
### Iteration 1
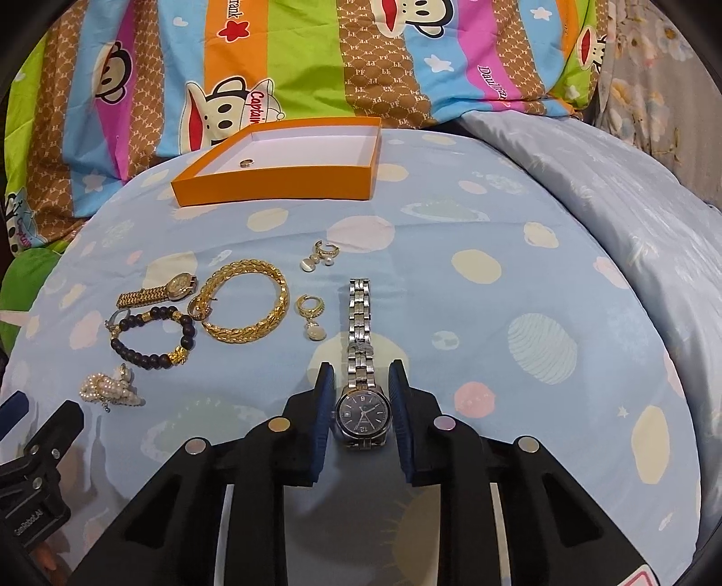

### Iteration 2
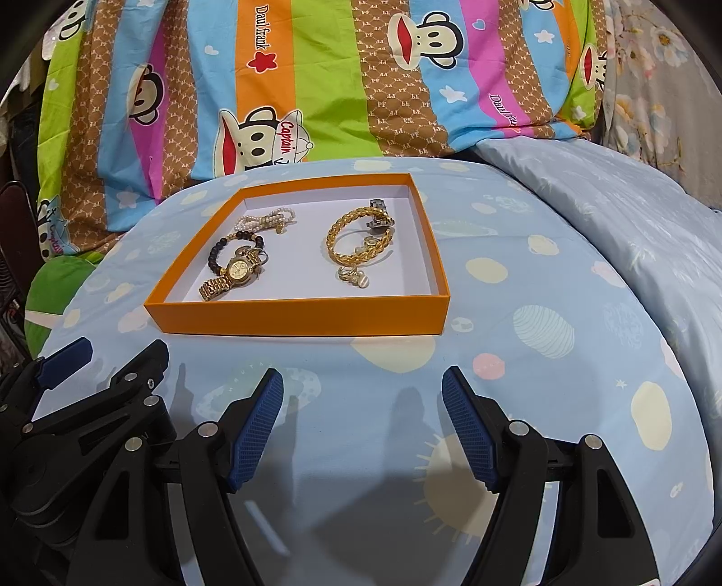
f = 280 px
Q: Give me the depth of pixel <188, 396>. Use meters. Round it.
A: 0.14
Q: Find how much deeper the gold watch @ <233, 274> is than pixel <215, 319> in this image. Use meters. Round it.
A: 0.05
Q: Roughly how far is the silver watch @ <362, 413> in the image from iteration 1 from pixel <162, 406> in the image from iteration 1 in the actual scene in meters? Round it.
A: 0.11
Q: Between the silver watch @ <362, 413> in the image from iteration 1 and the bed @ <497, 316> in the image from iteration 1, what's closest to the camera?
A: silver watch
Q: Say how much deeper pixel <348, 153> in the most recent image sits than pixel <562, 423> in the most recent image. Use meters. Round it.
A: 0.39
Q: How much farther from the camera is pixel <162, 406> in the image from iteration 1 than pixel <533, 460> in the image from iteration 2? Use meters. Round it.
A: 0.06
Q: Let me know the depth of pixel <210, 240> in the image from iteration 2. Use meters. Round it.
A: 0.25
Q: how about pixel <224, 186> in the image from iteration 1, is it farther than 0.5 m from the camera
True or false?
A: False
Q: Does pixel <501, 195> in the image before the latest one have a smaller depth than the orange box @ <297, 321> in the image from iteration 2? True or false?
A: False
